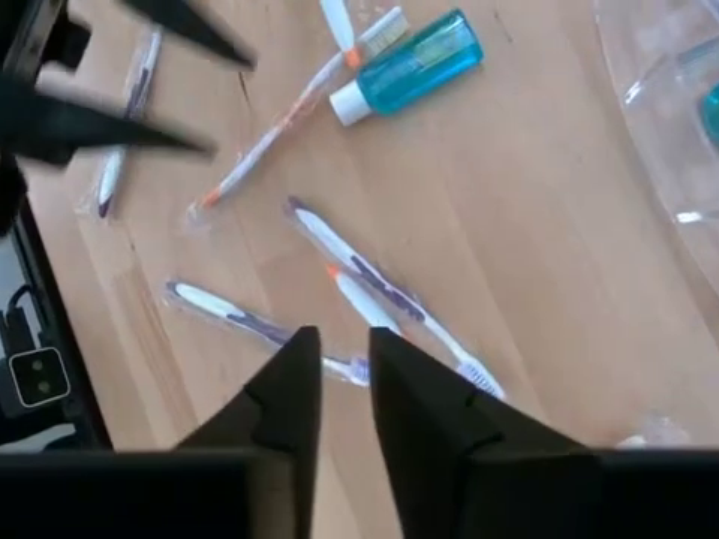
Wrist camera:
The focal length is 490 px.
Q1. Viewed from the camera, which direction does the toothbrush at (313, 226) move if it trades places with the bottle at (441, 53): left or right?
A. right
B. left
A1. A. right

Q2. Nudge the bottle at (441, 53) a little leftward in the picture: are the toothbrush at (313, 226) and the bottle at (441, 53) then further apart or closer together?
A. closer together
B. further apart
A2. A. closer together

